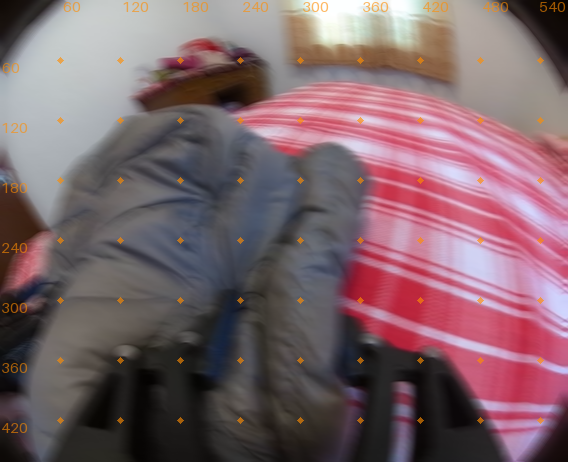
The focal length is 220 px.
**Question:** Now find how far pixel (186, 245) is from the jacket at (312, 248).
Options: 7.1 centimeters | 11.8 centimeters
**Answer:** 7.1 centimeters

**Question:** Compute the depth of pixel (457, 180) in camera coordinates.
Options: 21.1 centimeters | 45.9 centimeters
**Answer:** 21.1 centimeters

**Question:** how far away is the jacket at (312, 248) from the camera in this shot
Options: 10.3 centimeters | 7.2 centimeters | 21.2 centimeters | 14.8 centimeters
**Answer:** 10.3 centimeters

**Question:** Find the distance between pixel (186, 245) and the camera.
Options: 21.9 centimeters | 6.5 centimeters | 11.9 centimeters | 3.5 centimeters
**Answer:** 11.9 centimeters

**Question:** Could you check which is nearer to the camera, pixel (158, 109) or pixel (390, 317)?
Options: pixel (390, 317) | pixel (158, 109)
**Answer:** pixel (390, 317)

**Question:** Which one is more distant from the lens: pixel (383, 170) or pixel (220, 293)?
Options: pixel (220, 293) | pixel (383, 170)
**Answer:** pixel (383, 170)

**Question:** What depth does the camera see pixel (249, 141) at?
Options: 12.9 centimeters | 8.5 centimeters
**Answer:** 12.9 centimeters

